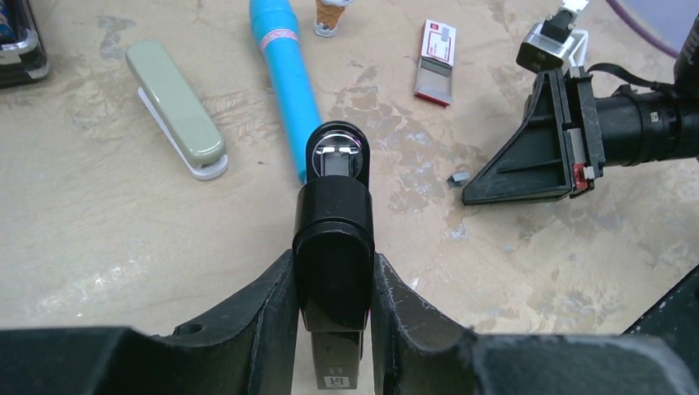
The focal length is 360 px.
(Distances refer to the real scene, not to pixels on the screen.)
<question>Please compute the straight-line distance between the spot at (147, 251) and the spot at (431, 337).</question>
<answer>23.8 centimetres</answer>
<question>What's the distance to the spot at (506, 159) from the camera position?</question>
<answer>29.4 centimetres</answer>
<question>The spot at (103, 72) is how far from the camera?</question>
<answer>30.0 centimetres</answer>
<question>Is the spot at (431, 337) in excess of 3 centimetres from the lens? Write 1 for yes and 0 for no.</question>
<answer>1</answer>
